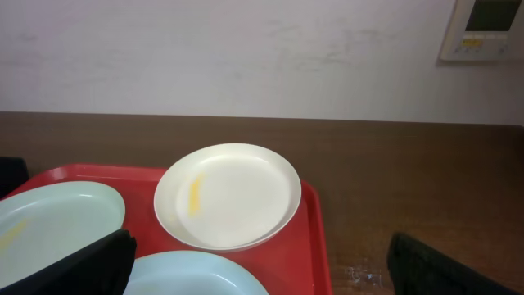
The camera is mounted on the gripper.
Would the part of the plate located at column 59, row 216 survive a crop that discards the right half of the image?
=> yes
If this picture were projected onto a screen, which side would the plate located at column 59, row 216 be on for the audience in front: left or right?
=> left
